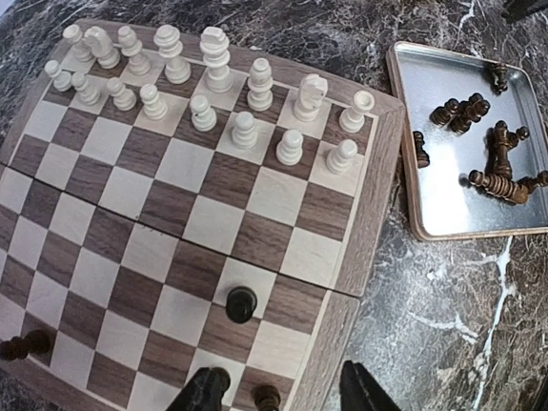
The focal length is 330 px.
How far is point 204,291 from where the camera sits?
0.184m

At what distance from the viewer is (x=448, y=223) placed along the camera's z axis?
0.226 meters

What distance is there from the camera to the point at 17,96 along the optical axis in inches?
9.08

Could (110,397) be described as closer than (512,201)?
Yes

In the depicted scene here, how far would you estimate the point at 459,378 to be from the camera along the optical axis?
0.666 ft

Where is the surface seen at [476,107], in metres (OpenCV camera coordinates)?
(0.157, -0.076, 0.213)

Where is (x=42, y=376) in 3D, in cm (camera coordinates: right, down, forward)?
(-15.9, 11.7, 16.4)

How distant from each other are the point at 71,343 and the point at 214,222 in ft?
0.414

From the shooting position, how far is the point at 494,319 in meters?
0.214

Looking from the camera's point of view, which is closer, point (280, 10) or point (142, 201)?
point (142, 201)

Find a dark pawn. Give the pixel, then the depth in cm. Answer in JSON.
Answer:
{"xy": [267, 402], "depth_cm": 15.4}

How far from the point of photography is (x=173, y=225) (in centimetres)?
19.1

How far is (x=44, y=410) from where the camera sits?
17.9 centimetres

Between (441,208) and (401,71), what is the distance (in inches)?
4.78

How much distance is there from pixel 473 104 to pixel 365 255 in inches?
5.91

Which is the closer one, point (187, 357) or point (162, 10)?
point (187, 357)

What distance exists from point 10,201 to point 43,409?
16.5cm

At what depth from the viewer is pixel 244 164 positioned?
0.201 metres
